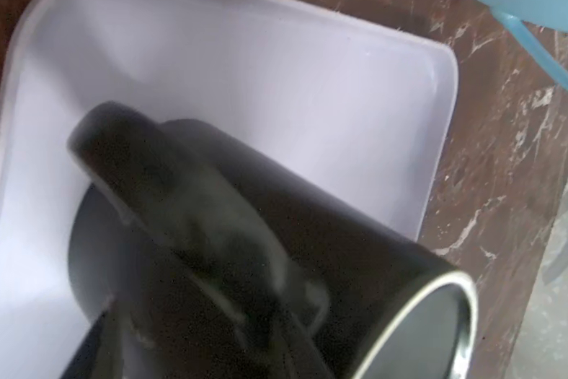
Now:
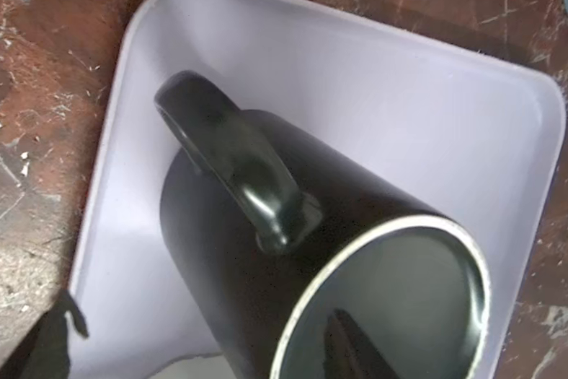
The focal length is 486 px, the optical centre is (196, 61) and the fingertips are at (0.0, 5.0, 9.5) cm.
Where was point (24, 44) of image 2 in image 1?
out of view
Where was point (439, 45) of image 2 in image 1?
[363, 24]
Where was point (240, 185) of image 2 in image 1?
[217, 273]
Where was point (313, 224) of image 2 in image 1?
[322, 313]
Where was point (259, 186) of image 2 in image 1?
[248, 275]
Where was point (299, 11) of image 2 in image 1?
out of view
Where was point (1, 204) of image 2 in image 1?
out of view
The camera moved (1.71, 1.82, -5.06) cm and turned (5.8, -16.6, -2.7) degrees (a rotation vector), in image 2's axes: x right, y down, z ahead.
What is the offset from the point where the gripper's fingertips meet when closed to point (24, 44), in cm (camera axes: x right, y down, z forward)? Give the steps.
In image 1: out of view, so can't triangulate
Depth by eye ≈ 18.4 cm
Right of the camera = (x − centre x) × depth / focal length = (24 − 196) × 18.4 / 486 = -6.5 cm
Down from the camera = (y − centre y) × depth / focal length = (44 − 61) × 18.4 / 486 = -0.6 cm
Offset = (right, down, depth) − fingertips = (-6.5, -0.6, 18.4) − (0.0, 5.0, 9.5) = (-6.5, -5.6, 8.9) cm
Between the fingers? no
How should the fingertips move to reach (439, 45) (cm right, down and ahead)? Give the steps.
In image 1: (363, 24)
Lens distortion: small
Corrected for the turn = (363, 24) rotated by (-5.8, 16.6, 2.7) degrees = (544, 84)
Disparity in x = 544 − 439 = 105 px
Pixels from centre = 544 − 196 = 348 px
Depth = (focal length × move right − pixels from centre × move ahead) / disparity = (486 × 1.71 − 348 × (-5.06)) / 105 = (831.06 − (-1760.88)) / 105 = 2591.94 / 105 = 24.7 cm
Right of the camera = (x − centre x) × depth / focal length = (439 − 196) × 24.7 / 486 = 12.3 cm
Down from the camera = (y − centre y) × depth / focal length = (45 − 61) × 24.7 / 486 = -0.8 cm
Offset = (right, down, depth) − fingertips = (12.3, -0.8, 24.7) − (0.0, 5.0, 9.5) = (12.3, -5.8, 15.2) cm
Between the fingers? no
